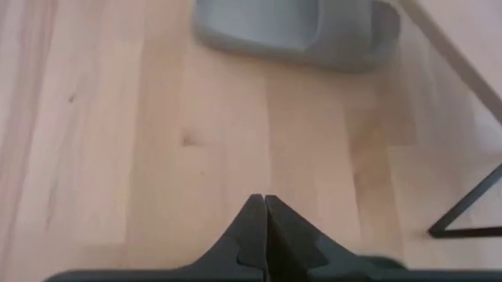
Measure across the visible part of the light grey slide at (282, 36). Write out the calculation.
Actual span ~ 24.3 cm
Endpoints: (197, 36), (397, 36)
Apparent span = 397 - 197 = 200 px
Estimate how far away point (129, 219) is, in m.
0.278
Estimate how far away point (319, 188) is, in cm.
31.9
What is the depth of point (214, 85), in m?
0.332
